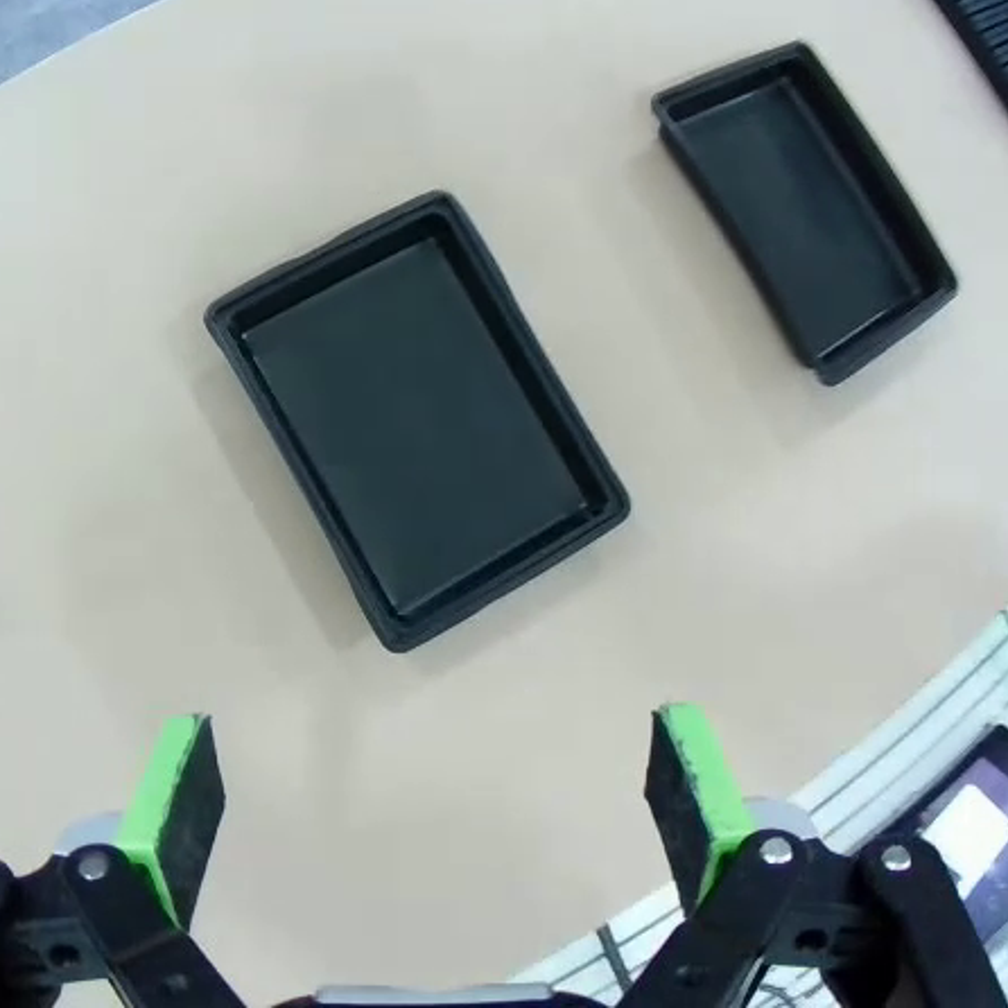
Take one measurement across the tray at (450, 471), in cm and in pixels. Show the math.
Real size ≈ 18.8 cm
Edge pixels: (325, 246), (513, 586)
Size in the image = sqrt((513 - 325)^2 + (586 - 246)^2) = 389 px
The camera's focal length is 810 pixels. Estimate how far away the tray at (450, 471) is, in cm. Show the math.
Distance = focal length * real size / size in the image = 810 * 18.8 / 389 = 39.1 cm
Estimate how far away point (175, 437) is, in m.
0.40
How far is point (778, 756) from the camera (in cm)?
42.8
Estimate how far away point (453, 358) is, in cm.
41.6
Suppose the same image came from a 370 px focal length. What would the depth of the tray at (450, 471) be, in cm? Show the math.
Distance = focal length * real size / size in the image = 370 * 18.8 / 389 = 17.9 cm
